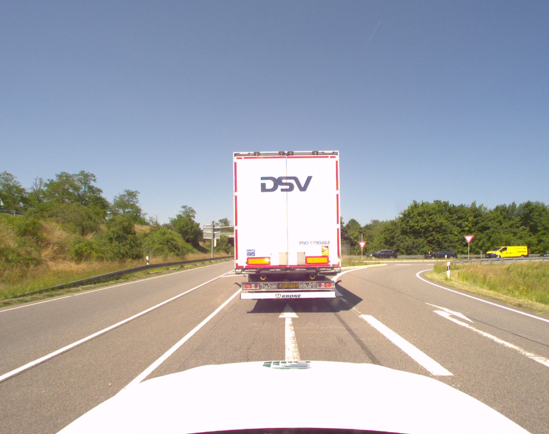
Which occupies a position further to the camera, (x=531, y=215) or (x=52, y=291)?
(x=531, y=215)

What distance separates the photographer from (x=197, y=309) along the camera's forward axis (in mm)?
7690

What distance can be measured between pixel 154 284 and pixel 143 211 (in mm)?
70097

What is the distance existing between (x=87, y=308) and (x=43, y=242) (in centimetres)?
1910

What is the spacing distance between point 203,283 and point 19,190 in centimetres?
4342

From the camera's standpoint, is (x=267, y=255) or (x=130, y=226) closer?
(x=267, y=255)

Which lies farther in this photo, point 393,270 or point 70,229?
point 70,229

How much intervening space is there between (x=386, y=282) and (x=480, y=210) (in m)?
48.2

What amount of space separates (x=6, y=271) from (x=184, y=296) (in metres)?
10.7

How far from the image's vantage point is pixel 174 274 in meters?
21.1

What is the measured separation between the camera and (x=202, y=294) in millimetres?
10513

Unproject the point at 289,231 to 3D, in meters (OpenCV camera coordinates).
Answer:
(0.39, 0.39, 7.52)

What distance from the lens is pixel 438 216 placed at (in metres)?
51.3

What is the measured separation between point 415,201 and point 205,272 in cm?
4467

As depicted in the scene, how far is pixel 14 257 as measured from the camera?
1554 centimetres

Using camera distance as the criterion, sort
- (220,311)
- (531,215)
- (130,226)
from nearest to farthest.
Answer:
(220,311) < (130,226) < (531,215)

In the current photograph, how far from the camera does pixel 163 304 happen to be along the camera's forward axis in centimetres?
878

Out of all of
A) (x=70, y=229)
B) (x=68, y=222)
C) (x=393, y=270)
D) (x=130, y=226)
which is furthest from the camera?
(x=130, y=226)

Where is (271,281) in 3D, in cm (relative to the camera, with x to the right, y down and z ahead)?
(-9, 213, 951)

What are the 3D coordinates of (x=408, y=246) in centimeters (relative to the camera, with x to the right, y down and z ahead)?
(2354, 528, 5047)

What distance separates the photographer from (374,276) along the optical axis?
57.3 ft

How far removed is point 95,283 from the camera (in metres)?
13.9

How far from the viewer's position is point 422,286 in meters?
12.6
